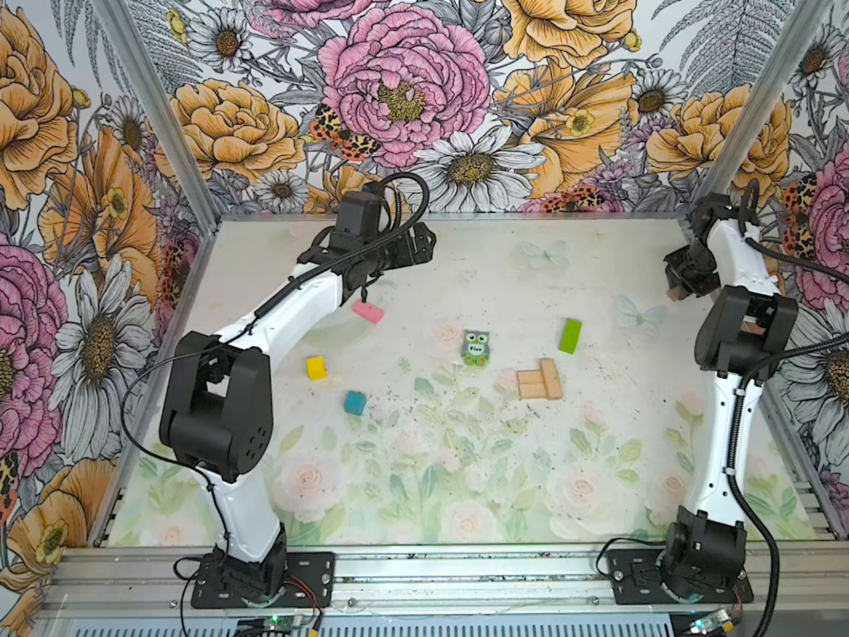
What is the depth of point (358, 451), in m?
0.882
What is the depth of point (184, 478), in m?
0.851
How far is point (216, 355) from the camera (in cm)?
51.8
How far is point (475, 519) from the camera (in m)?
0.816
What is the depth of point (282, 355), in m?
0.559
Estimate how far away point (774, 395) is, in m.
0.999
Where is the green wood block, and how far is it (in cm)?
(570, 328), 101.5 cm
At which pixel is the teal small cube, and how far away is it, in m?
(355, 403), 0.934 m
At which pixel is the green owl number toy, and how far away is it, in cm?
(475, 349), 98.6 cm
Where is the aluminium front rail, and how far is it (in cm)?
(380, 602), 74.3 cm
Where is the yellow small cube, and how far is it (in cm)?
(316, 365), 97.0 cm
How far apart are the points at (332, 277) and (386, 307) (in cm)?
44.2
